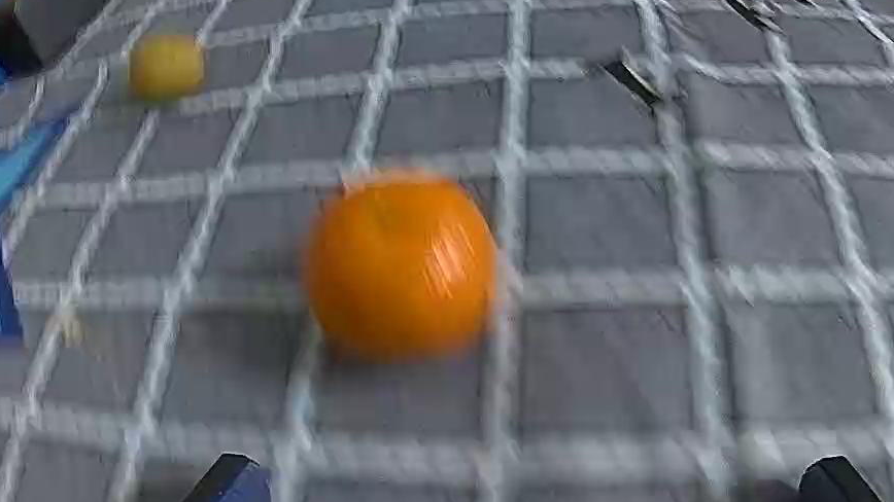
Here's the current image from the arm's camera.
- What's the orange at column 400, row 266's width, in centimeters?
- It measures about 3.8 centimeters.
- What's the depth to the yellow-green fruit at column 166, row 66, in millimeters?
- The camera is 179 millimeters from the yellow-green fruit at column 166, row 66.
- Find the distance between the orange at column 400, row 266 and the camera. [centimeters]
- Close to 11.2 centimeters.
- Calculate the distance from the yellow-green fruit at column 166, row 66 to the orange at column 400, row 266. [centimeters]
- Best guess: 13.7 centimeters.
